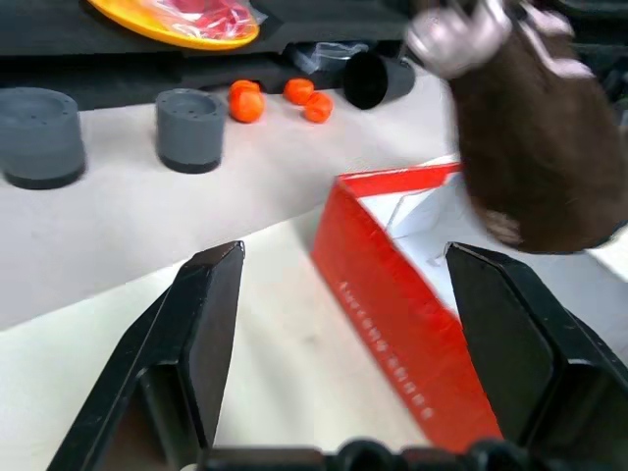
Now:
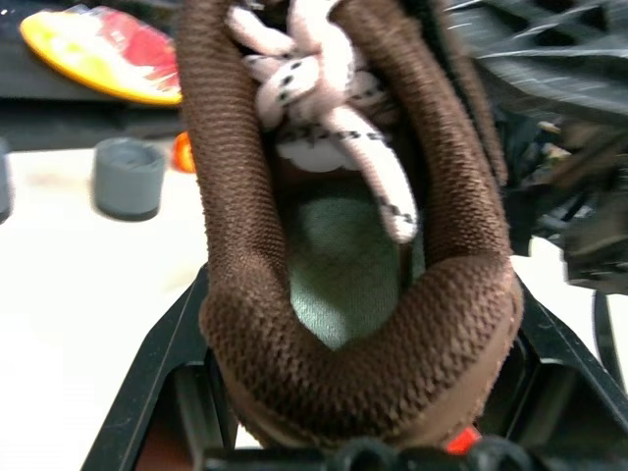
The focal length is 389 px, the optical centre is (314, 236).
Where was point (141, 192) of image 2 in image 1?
[204, 142]
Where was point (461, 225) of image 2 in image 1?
out of view
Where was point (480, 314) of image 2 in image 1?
out of view
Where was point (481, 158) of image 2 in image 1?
out of view
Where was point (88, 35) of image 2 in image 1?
out of view
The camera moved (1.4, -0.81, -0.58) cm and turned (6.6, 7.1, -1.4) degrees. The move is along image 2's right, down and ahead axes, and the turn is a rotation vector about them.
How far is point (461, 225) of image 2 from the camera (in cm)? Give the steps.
Match in image 1: out of view, so can't triangulate
Depth ≈ 5.8 cm
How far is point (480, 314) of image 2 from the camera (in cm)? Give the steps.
Match in image 1: out of view, so can't triangulate
Depth ≈ 5.2 cm
